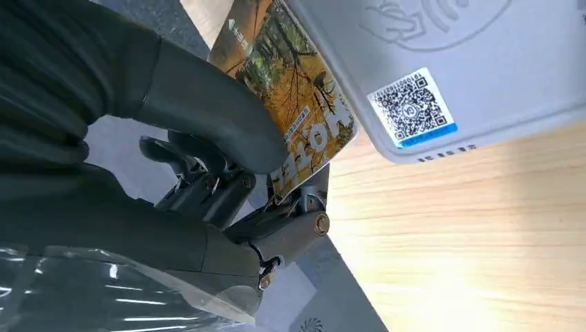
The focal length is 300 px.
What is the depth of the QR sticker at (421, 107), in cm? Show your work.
Actual size: about 2.2 cm
Opposite edges: (385, 126), (442, 97)
Apparent size = sqrt((442 - 385)^2 + (126 - 97)^2) = 64 px
Depth = focal length * actual size / apparent size = 300 * 2.2 / 64 = 10.3 cm
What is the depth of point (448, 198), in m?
0.151
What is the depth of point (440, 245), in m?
0.174
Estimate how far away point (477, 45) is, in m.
0.084
